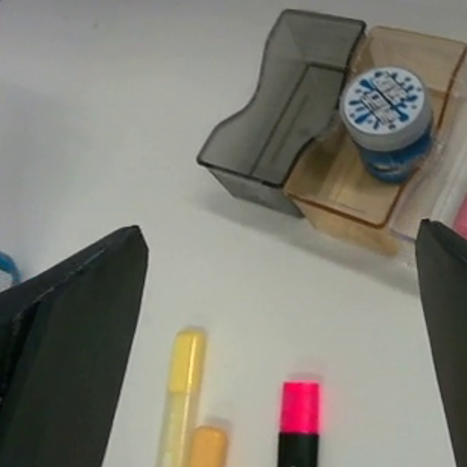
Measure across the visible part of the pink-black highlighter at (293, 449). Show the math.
Physical size ≈ 2.5 cm
Edges: (279, 449), (317, 451)
Apparent size = √((317 - 279)² + (451 - 449)²) = 38 px
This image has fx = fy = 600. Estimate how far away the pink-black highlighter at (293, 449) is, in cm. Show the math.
Depth = focal length × physical size / apparent size = 600 × 2.5 / 38 = 39.5 cm
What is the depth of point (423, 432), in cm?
38.2
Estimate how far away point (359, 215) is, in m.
0.404
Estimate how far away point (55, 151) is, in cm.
60.4
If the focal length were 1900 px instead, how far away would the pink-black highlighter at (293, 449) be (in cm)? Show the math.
Depth = focal length × physical size / apparent size = 1900 × 2.5 / 38 = 125.0 cm
